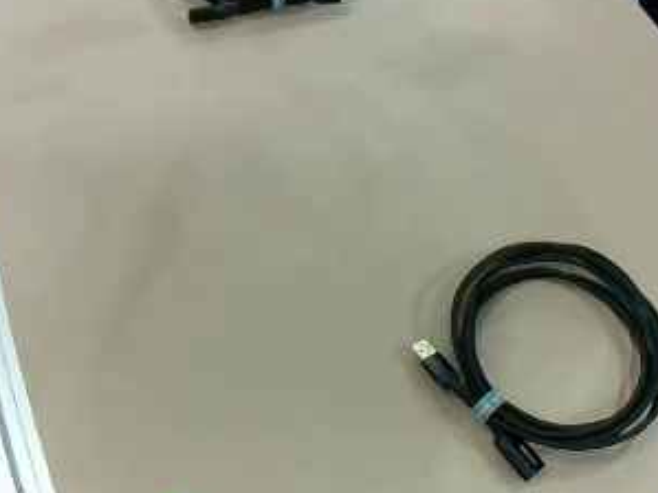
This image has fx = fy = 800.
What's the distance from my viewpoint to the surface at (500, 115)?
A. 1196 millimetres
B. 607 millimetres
B
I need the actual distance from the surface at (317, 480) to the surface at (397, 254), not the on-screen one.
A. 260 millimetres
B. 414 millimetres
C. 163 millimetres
C
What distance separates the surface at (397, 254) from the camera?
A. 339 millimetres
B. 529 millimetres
B
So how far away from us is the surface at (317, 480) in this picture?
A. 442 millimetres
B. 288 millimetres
A
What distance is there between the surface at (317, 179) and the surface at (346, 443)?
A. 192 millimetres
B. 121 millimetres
A
